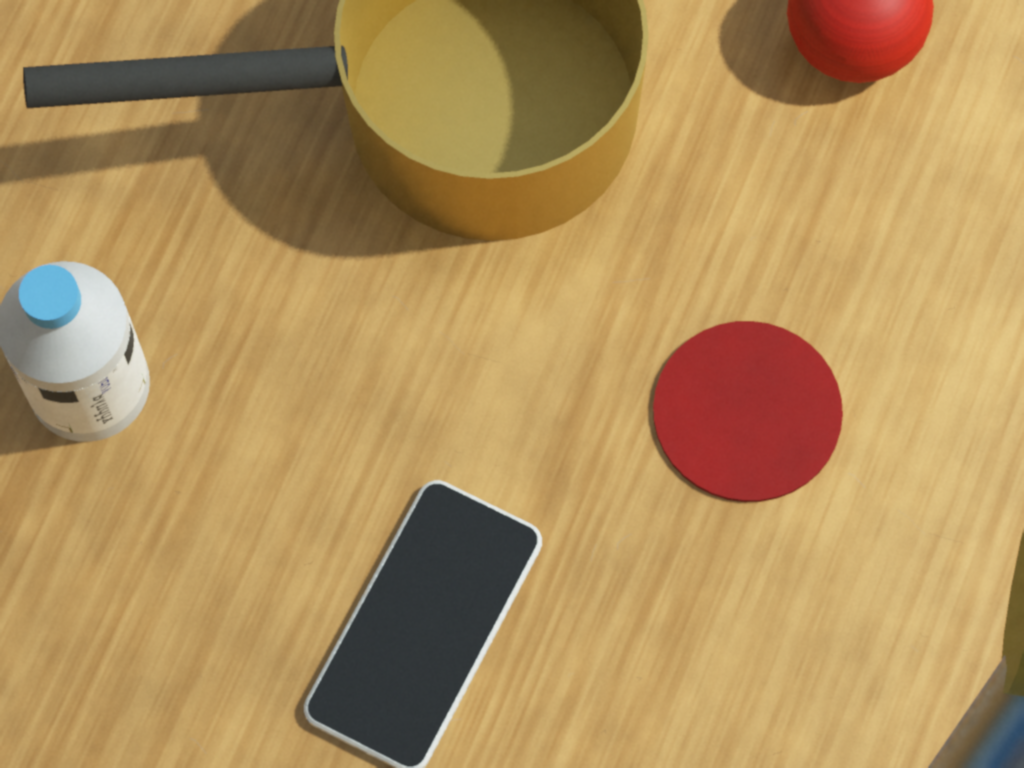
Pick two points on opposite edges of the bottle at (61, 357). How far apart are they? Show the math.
Physical span ≈ 6.5 cm
Edges: (18, 379), (131, 323)
Span in pixels = √((131 - 18)² + (379 - 323)²) = 126 px
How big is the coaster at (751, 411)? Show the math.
Physical span ≈ 10.4 cm
Edges: (653, 411), (842, 411)
Span in pixels = 842 - 653 = 189 px
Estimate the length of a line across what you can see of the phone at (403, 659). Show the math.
Physical span ≈ 15.0 cm
Edges: (357, 748), (487, 503)
Span in pixels = √((487 - 357)² + (748 - 503)²) = 277 px
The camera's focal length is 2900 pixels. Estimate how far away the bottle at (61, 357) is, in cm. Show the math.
Depth = focal length · physical span / span in pixels = 2900 · 6.5 / 126 = 149.6 cm
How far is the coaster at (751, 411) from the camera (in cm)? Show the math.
Depth = focal length · physical span / span in pixels = 2900 · 10.4 / 189 = 159.6 cm
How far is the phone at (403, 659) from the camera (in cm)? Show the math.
Depth = focal length · physical span / span in pixels = 2900 · 15.0 / 277 = 157.0 cm
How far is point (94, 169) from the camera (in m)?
1.644
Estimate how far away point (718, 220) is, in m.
1.632
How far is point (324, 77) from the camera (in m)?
1.562
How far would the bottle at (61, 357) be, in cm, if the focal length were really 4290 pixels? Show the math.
Depth = focal length · physical span / span in pixels = 4290 · 6.5 / 126 = 221.3 cm
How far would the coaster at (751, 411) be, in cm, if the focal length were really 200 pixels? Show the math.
Depth = focal length · physical span / span in pixels = 200 · 10.4 / 189 = 11.0 cm
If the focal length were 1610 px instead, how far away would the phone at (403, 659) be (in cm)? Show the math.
Depth = focal length · physical span / span in pixels = 1610 · 15.0 / 277 = 87.2 cm
